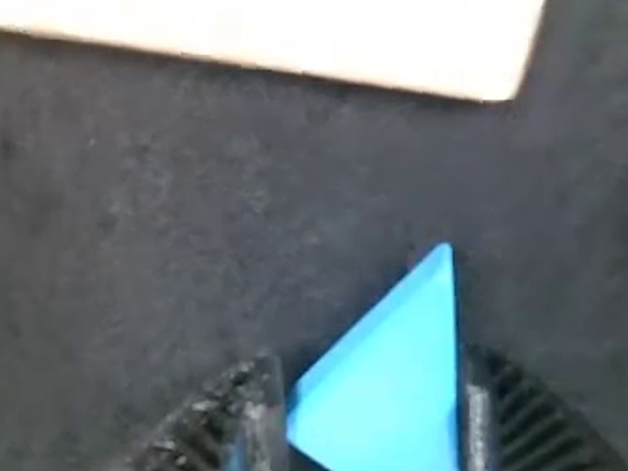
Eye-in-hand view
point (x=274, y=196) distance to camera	119 mm.
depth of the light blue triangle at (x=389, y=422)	123 mm.
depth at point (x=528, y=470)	102 mm.
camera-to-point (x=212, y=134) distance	115 mm.
